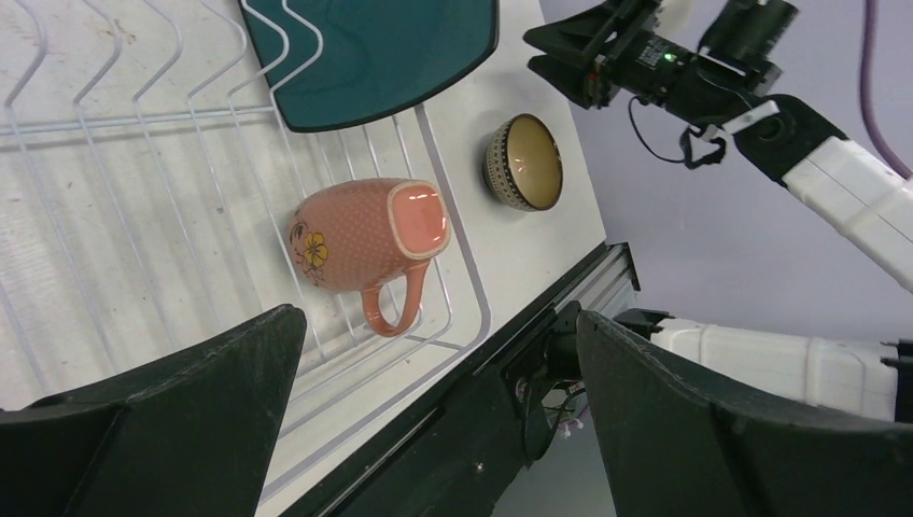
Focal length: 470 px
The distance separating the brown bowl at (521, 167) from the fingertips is 422 mm.
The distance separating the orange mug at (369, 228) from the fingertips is 147 mm.
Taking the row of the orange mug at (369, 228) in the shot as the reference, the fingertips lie below it.
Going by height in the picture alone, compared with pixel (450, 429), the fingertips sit higher.
